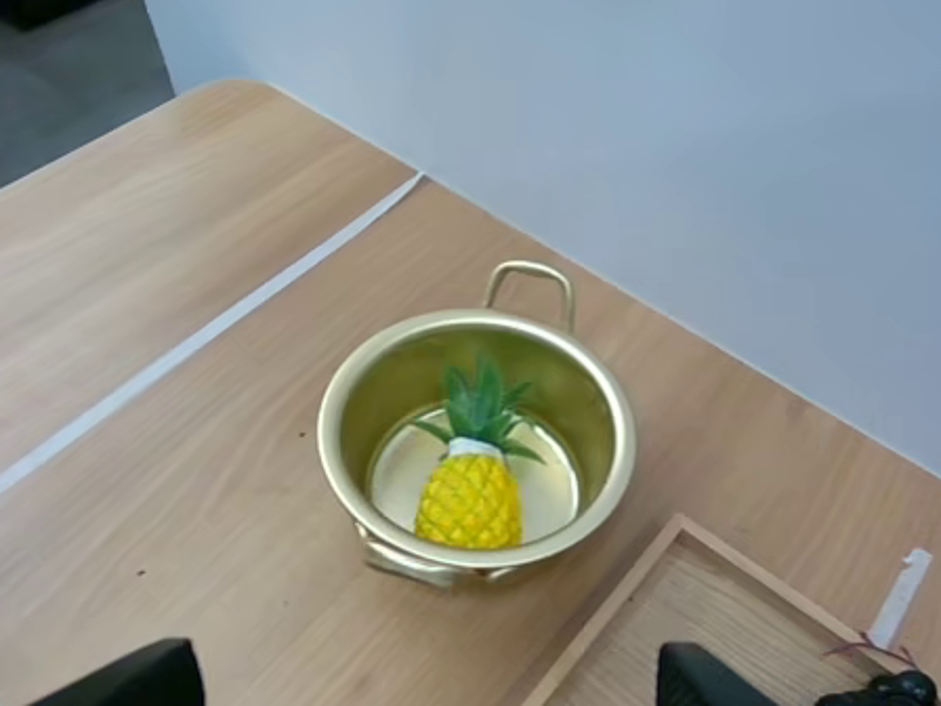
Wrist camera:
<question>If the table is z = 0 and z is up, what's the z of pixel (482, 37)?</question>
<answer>Roughly 5.2 inches</answer>
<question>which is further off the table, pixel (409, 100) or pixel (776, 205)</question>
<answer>Pixel (776, 205)</answer>
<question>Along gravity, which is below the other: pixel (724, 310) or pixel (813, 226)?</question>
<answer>Pixel (724, 310)</answer>
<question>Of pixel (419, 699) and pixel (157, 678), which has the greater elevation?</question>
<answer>Pixel (157, 678)</answer>
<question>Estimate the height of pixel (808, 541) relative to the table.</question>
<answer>Roughly 0.0 inches</answer>
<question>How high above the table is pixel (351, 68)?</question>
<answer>Roughly 2.3 inches</answer>
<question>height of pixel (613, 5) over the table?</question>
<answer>Roughly 7.4 inches</answer>
